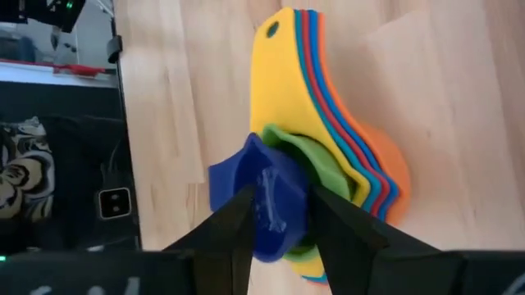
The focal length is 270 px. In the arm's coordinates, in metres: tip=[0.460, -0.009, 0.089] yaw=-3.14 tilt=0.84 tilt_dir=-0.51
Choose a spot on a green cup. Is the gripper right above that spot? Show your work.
Green cup: at (323, 167)
Going straight down, the gripper lands at: (285, 193)
Error right in the picture ≈ 0.011 m
Error up in the picture ≈ 0.011 m
Picture right, in the arm's axes = (cos(yaw), sin(yaw)) = (cos(-3.14), sin(-3.14)) = (-1.000, -0.002)
Picture up, in the arm's axes = (-sin(yaw), cos(yaw)) = (0.002, -1.000)
Move = error right × picture right + error up × picture up = 0.011 × (-1.000, -0.002) + 0.011 × (0.002, -1.000) = (-0.011, -0.011) m
Target = tip + move = (0.460, -0.009) + (-0.011, -0.011) = (0.449, -0.020) m
Length of the move = √((-0.011)² + (-0.011)²) = 0.016 m
Lined up (within 0.02 m)? 0.016 < 0.02, so yes
